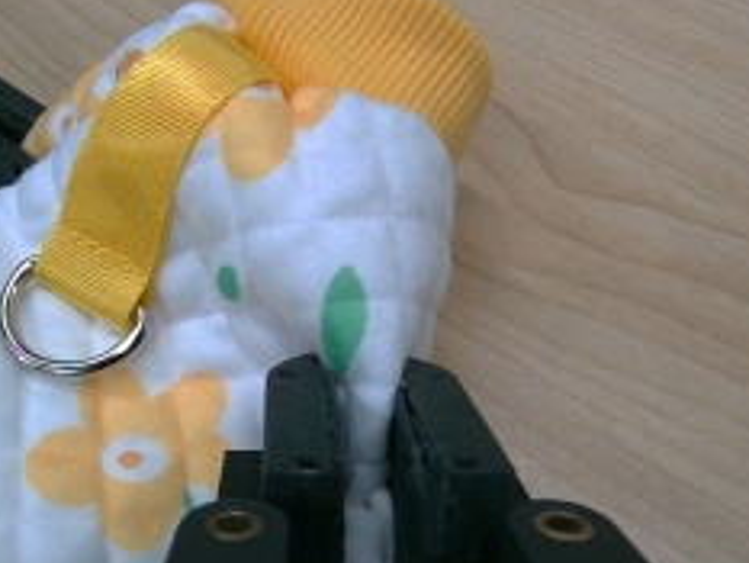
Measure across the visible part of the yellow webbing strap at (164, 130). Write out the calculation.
Real span ~ 4.1 cm
Edge pixels: (67, 304), (218, 34)
Apparent span = sqrt((218 - 67)**2 + (304 - 34)**2) = 309 px
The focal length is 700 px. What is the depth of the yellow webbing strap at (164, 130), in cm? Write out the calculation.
Distance from the camera = focal length * real span / apparent span = 700 * 4.1 / 309 = 9.3 cm
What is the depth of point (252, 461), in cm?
8.3
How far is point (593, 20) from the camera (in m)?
0.169
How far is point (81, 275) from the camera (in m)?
0.095
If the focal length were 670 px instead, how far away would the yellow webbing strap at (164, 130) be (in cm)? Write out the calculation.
Distance from the camera = focal length * real span / apparent span = 670 * 4.1 / 309 = 8.9 cm
